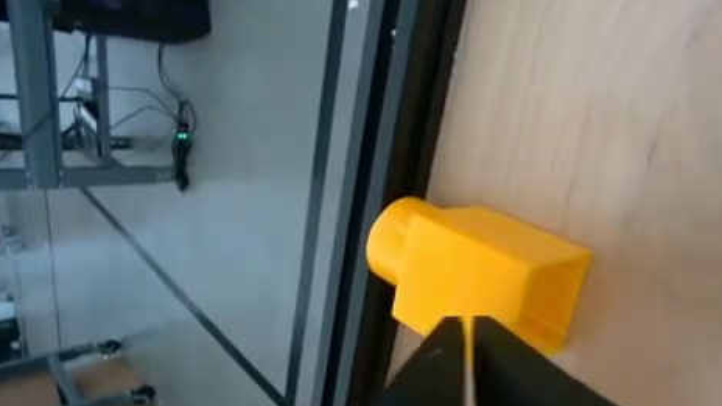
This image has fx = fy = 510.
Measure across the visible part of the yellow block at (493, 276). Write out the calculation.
True span ≈ 5.9 cm
Edge pixels: (367, 257), (577, 290)
Span in the image = √((577 - 367)² + (290 - 257)²) = 213 px
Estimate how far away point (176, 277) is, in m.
2.409
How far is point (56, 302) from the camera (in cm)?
415.8
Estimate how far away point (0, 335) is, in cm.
487.4
